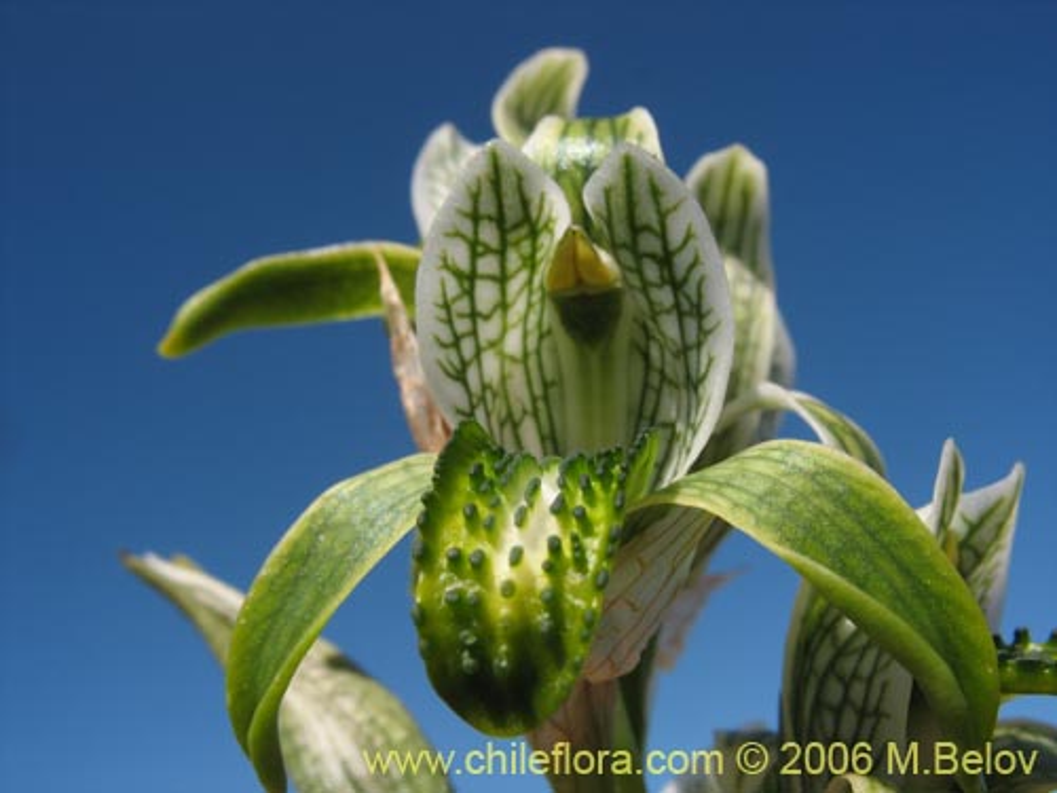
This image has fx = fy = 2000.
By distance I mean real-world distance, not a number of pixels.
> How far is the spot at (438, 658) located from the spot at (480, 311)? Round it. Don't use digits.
three centimetres
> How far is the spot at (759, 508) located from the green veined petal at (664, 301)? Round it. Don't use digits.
two centimetres
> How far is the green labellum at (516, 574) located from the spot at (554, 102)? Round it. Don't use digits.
five centimetres
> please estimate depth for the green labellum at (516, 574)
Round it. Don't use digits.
ten centimetres
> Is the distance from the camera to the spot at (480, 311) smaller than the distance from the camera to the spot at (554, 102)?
yes
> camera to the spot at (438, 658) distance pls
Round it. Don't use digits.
ten centimetres
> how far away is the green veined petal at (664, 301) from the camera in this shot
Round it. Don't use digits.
twelve centimetres
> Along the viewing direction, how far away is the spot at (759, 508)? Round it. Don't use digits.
eleven centimetres
